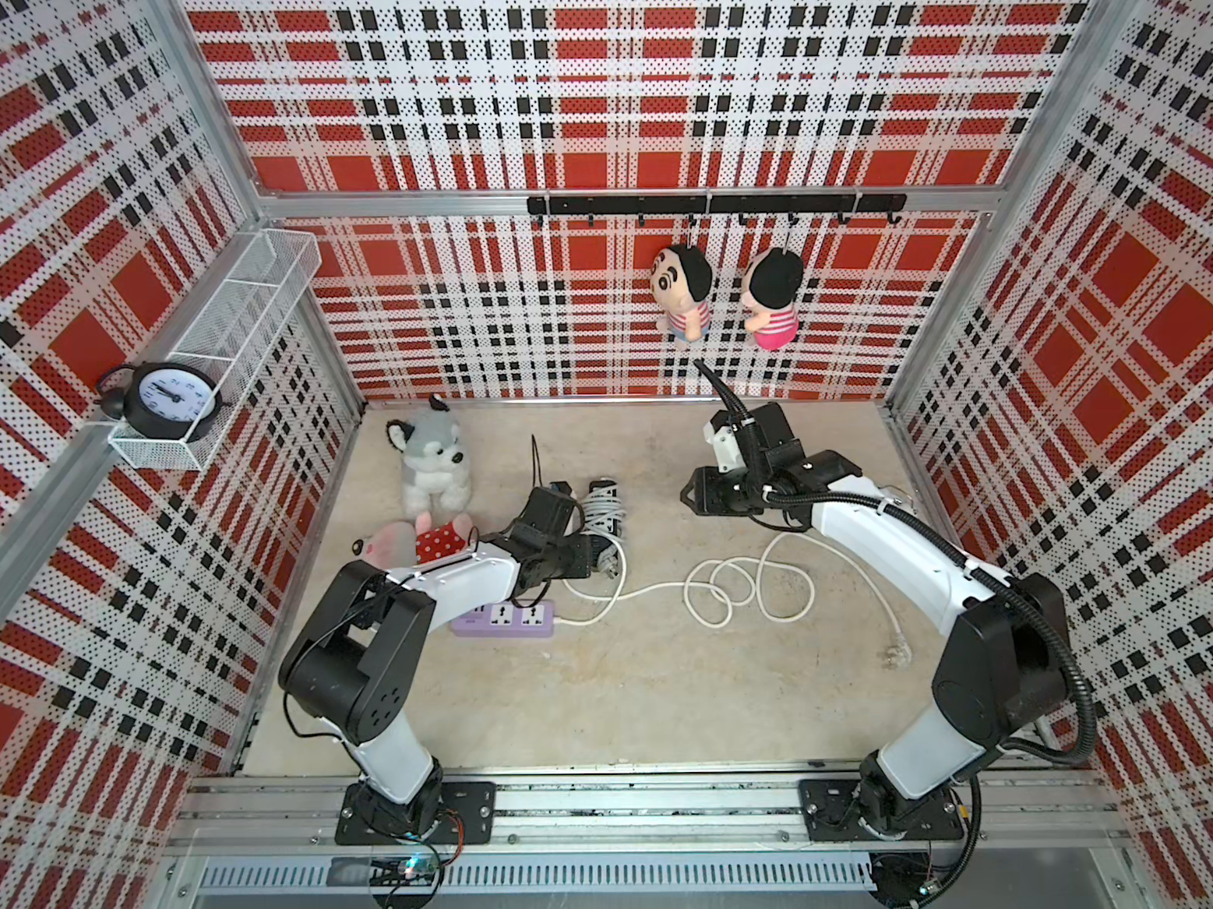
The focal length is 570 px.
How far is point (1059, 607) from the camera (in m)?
0.460
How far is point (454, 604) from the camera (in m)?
0.567
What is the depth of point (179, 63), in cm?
75.0
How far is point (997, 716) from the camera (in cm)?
44.8
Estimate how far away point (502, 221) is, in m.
0.964
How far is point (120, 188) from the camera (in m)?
0.676
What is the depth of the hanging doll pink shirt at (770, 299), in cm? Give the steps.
Real span ≈ 17.6 cm
Edges: (767, 351), (774, 247)
Apparent span = √((774 − 767)² + (351 − 247)²) = 104 px
Depth = focal length × real span ÷ apparent span = 570 × 17.6 ÷ 104 = 96.5 cm
